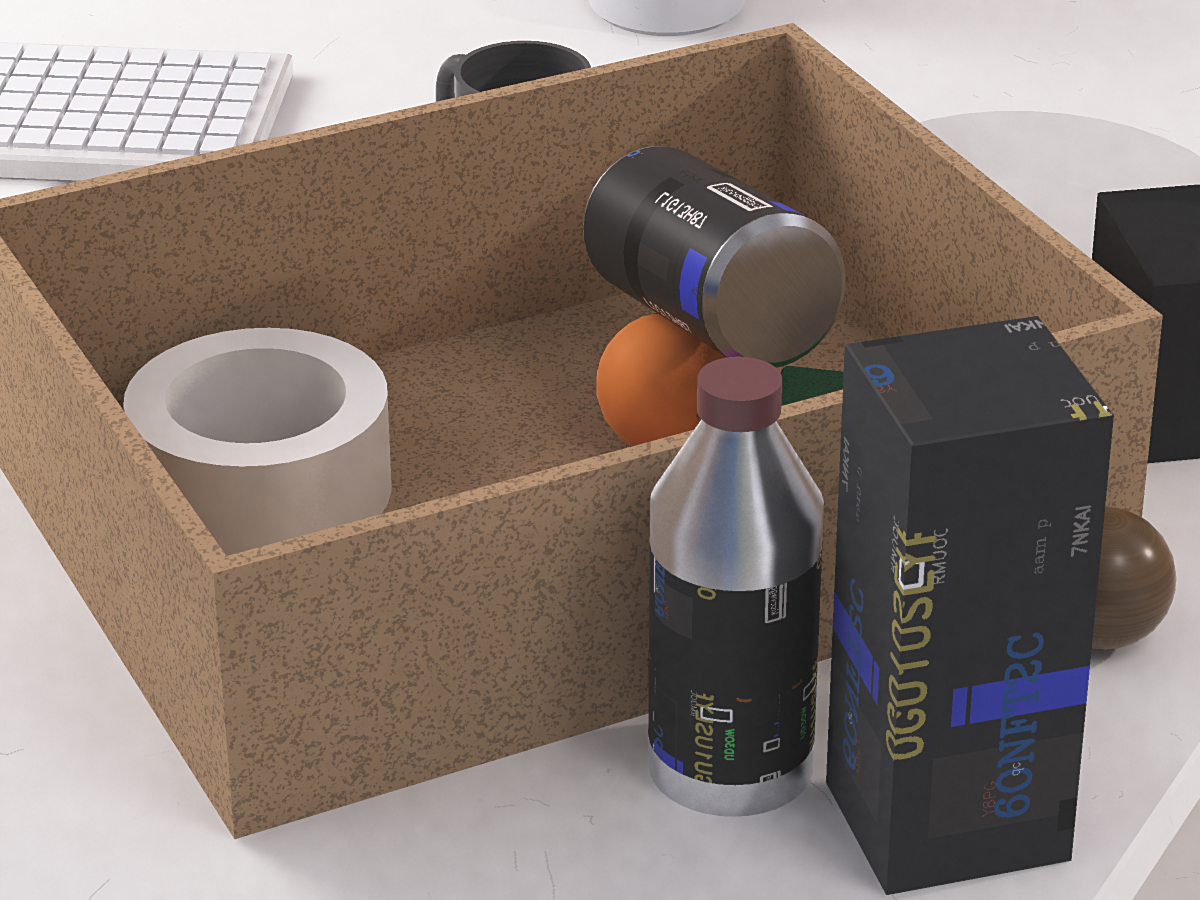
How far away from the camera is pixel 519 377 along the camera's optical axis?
4.929 feet

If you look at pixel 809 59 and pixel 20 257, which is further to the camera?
pixel 809 59

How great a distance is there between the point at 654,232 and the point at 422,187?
148 mm

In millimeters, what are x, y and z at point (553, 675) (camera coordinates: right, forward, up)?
(-18, 1264, -86)

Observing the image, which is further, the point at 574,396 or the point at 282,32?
the point at 282,32

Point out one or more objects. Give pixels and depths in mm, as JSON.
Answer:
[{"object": "box", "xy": [964, 599], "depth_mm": 1140}]

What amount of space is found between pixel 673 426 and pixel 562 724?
18.5cm

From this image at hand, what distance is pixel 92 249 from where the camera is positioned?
1424 mm

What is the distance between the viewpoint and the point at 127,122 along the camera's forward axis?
1685 millimetres

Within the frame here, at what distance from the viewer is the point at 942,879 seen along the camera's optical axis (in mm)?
1207

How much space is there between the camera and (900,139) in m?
1.460

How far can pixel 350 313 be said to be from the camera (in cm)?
150.1

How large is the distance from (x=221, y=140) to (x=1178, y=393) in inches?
20.34

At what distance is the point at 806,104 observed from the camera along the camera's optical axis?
153.3cm

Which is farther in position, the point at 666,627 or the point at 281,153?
the point at 281,153

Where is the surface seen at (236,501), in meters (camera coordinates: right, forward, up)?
(-0.149, 1.362, -0.021)

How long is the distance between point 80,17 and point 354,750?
714mm

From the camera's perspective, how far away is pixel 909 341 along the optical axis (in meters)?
1.155
